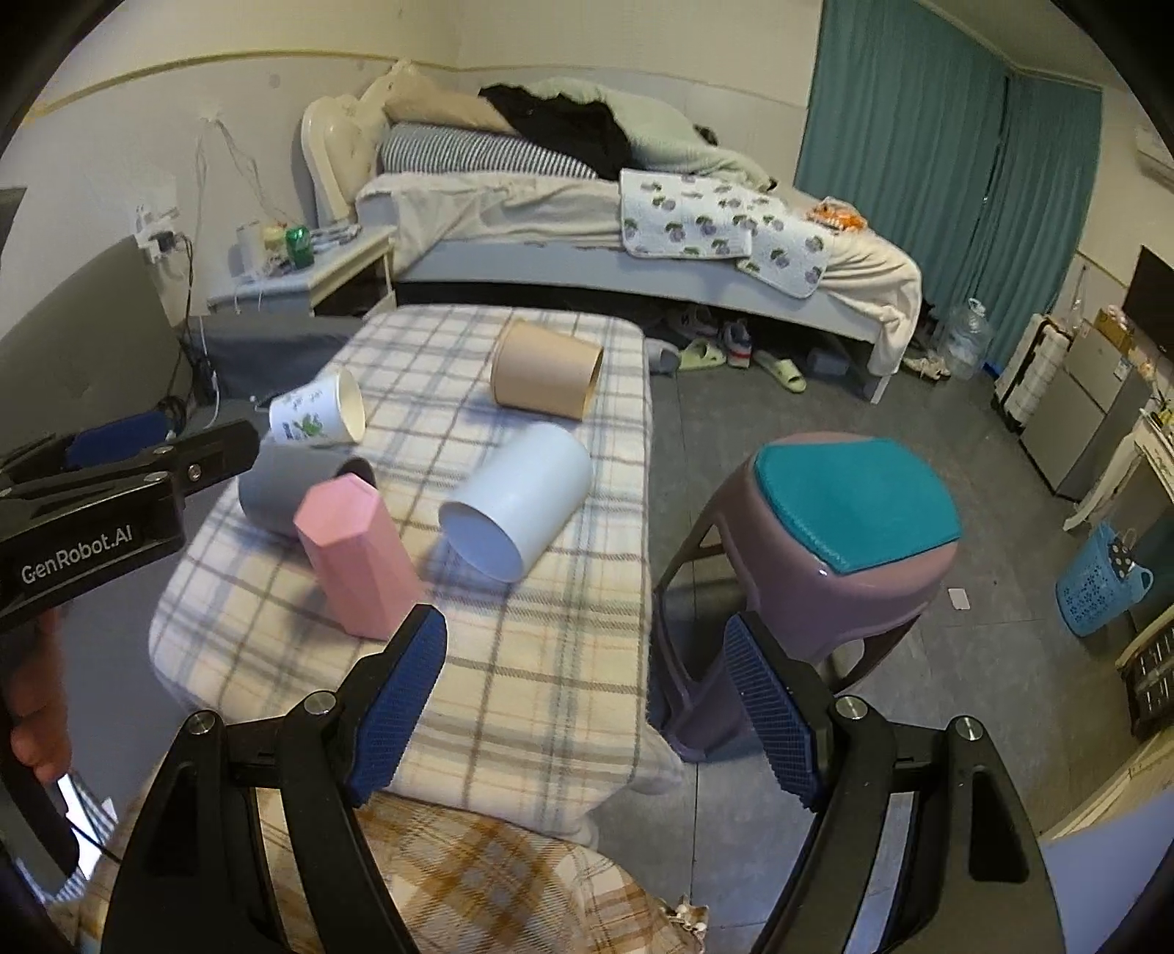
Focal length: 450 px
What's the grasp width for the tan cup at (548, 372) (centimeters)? 9.5 cm
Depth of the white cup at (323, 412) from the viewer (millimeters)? 348 mm
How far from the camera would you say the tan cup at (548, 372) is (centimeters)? 39.2 cm
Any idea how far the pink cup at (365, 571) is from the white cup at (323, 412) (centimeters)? 20.0 cm
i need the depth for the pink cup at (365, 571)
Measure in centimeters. 22.6 cm
